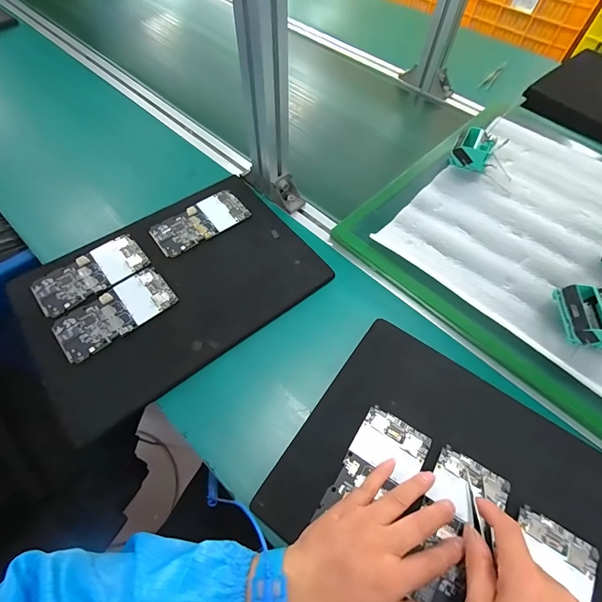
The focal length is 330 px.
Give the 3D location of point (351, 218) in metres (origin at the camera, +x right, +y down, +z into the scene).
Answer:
(0.074, -0.122, 0.489)

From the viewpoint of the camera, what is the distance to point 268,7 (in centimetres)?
32.1

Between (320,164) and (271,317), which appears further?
(320,164)

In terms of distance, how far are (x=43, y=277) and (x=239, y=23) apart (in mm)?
375

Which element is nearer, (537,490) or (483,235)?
(537,490)

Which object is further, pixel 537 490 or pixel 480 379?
pixel 480 379

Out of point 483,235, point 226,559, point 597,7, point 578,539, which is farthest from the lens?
point 597,7

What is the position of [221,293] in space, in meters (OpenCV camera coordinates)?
(-0.098, -0.009, 0.408)

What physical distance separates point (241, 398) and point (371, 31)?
2.11 metres

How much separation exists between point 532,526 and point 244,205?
49.7cm

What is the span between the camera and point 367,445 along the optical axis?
1.097 feet

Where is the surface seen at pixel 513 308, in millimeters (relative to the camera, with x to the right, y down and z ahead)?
(264, 9, 414)

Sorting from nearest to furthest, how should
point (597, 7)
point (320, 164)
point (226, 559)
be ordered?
point (226, 559)
point (320, 164)
point (597, 7)

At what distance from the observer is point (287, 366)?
1.463 feet

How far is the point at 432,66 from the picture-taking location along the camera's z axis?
661 millimetres

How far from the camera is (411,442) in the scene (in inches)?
13.22

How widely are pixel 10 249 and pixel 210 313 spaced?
451mm

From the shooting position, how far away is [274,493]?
0.32 metres

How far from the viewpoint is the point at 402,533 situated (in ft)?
0.89

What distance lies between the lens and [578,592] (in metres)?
0.28

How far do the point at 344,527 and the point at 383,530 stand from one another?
0.03m

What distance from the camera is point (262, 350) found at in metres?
0.42

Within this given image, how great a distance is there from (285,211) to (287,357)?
224mm
